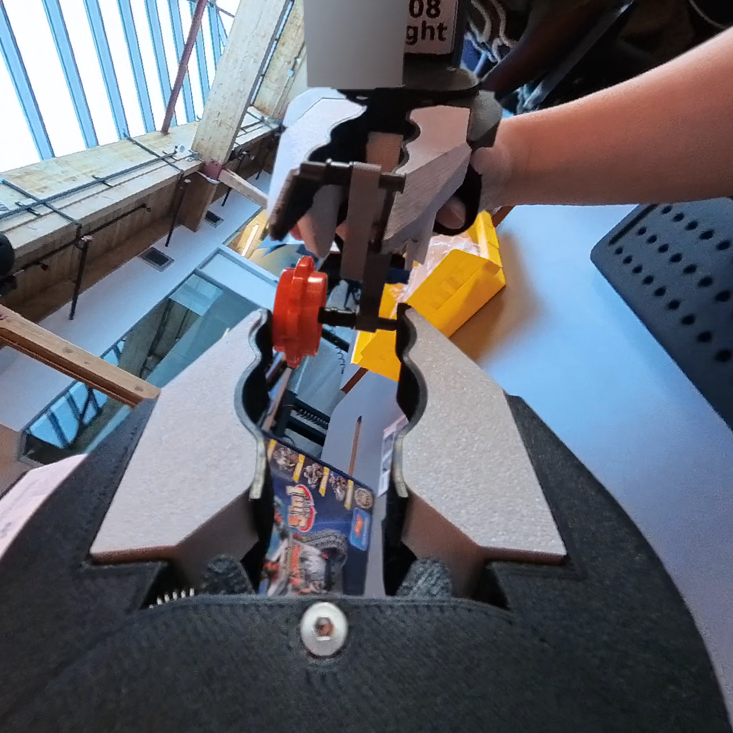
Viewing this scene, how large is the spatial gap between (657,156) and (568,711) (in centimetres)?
31.3

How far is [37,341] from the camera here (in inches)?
115.04

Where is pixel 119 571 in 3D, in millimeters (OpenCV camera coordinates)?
(-37, 30, 59)

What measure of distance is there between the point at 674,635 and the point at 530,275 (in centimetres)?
56.1

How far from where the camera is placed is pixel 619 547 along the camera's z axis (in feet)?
0.222

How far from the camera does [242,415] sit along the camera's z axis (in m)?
0.087

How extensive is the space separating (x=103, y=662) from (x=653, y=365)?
38.6 cm

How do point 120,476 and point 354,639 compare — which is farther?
point 120,476

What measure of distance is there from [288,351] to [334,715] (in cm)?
10.3

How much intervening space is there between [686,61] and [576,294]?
9.27 inches

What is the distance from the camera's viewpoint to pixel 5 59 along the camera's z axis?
373.6cm

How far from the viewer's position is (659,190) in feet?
0.903

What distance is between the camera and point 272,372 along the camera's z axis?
2809 millimetres

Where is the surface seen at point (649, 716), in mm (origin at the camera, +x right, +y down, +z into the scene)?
(32, 39, 51)

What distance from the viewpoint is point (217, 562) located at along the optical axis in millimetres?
61

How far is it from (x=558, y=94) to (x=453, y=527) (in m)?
1.059

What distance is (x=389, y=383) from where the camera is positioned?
818 mm

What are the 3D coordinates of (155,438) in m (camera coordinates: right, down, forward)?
(-0.044, 0.014, 0.080)

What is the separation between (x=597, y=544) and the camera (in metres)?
0.068
